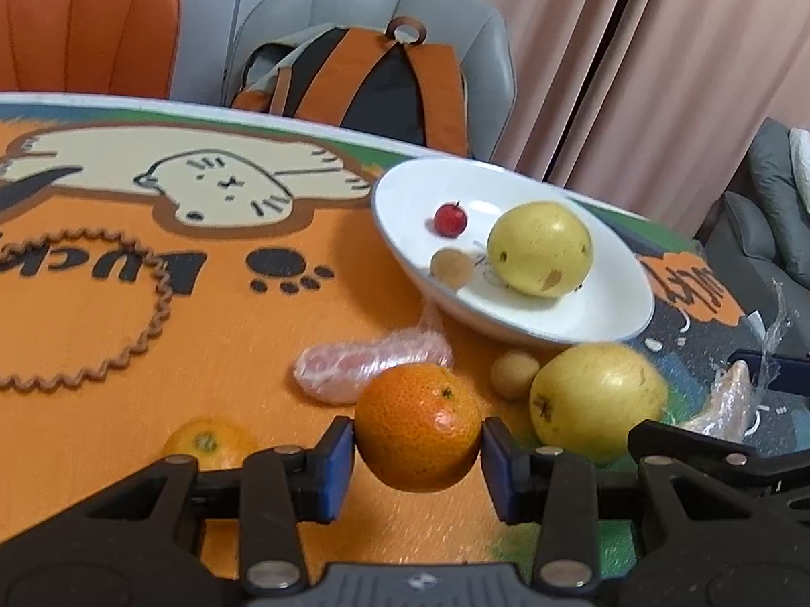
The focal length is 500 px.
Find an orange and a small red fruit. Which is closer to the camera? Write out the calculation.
Orange: pixel (416, 415), depth ≈ 13.5 cm
Small red fruit: pixel (449, 221), depth ≈ 35.1 cm
Comparison: 13.5 < 35.1
Closer: orange
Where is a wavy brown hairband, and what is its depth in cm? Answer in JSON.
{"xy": [151, 330], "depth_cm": 22.2}
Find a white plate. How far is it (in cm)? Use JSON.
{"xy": [613, 306], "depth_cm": 33.3}
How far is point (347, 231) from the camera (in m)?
0.342
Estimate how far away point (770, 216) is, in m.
1.667
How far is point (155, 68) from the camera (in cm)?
76.7
